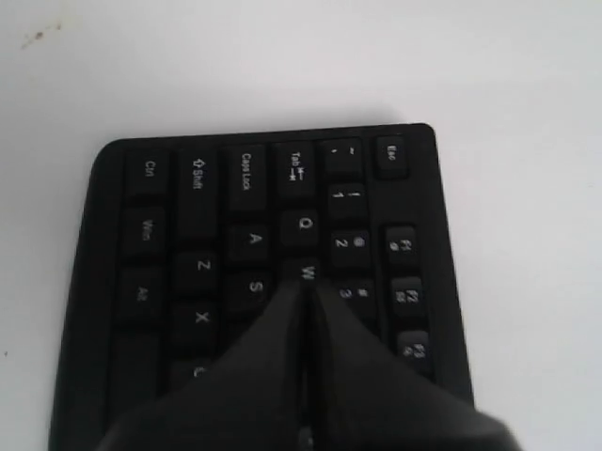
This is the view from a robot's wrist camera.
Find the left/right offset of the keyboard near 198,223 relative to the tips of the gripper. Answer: Left: 3.9 cm
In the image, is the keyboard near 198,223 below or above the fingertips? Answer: Above
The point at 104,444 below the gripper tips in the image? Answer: Yes
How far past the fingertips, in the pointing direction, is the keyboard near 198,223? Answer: 5.9 cm
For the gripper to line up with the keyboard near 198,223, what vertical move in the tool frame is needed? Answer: Up: 0.8 cm
